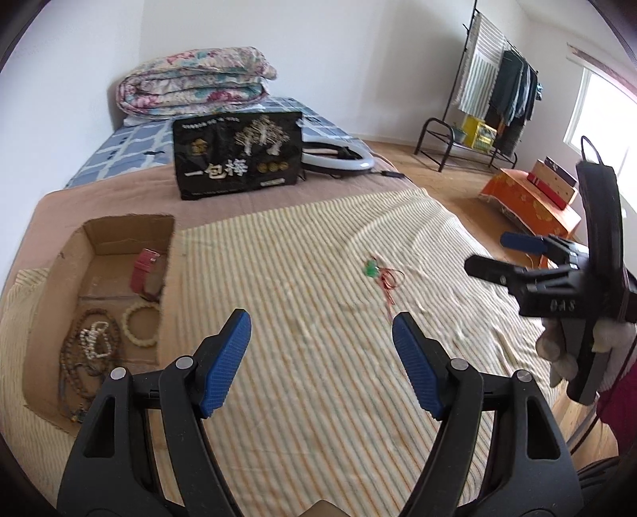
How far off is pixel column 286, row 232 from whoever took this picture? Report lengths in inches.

14.3in.

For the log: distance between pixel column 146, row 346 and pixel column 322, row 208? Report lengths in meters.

My estimate is 0.342m.

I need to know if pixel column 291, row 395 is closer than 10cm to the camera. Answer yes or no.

no

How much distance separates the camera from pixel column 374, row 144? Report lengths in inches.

74.4in or so.

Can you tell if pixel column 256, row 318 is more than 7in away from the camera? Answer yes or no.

yes

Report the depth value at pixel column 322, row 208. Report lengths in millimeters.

424mm.

